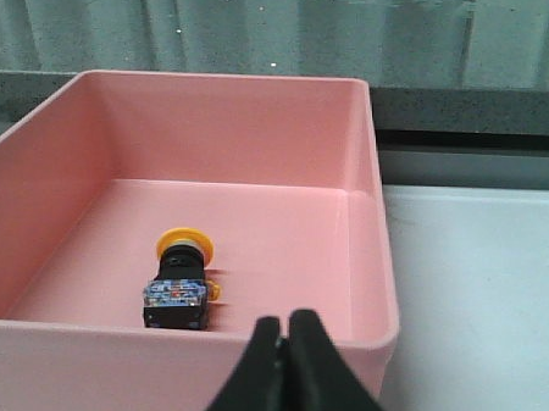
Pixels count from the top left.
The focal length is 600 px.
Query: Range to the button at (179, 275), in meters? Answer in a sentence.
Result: Seen from the camera, the button at (179, 275) lies at a depth of 0.372 m.
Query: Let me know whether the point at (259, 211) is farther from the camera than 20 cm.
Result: Yep.
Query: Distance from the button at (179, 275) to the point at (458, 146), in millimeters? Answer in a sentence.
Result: The straight-line distance between the point at (458, 146) and the button at (179, 275) is 294 mm.
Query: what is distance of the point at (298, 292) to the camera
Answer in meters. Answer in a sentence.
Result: The distance from the camera to the point at (298, 292) is 0.402 m.
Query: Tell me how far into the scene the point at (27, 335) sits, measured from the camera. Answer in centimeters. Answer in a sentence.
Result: In camera coordinates, the point at (27, 335) has a depth of 23.6 cm.
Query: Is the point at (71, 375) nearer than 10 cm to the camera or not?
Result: Nope.
